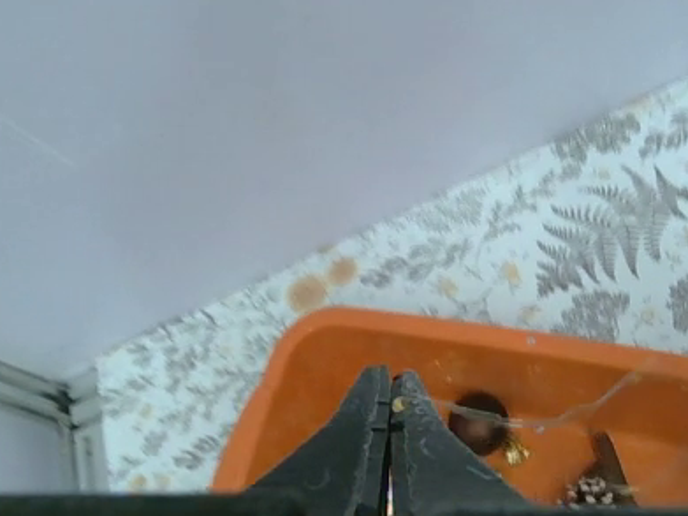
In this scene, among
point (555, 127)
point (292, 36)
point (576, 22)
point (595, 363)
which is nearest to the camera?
point (595, 363)

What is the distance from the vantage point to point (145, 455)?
0.649 meters

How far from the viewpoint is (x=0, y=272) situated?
57.8cm

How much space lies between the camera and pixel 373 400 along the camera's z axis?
117 millimetres

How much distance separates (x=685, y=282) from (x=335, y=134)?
0.308 meters

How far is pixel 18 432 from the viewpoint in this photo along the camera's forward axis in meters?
0.689

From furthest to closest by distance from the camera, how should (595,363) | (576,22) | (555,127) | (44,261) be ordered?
(555,127) → (44,261) → (576,22) → (595,363)

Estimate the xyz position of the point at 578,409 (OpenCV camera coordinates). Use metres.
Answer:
(0.172, 0.112, 0.489)

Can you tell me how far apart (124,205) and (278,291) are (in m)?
0.181

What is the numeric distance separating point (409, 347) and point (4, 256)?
0.329 metres

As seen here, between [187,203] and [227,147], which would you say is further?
[187,203]

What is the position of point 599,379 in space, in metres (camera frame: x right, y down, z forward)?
(0.171, 0.081, 0.443)

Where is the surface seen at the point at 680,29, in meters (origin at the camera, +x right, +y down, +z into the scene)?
(0.286, -0.195, 0.571)

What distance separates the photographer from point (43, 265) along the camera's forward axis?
1.917 ft

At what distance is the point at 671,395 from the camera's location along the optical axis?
42.6 centimetres

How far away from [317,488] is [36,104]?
1.455 ft

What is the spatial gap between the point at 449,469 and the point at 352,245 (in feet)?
1.923

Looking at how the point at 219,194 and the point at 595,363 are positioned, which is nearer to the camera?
the point at 595,363

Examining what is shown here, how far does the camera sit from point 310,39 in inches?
18.82

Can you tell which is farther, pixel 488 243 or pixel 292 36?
pixel 488 243

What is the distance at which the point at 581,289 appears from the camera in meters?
0.564

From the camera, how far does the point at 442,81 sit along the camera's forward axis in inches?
21.46

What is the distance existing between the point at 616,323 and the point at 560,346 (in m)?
0.128
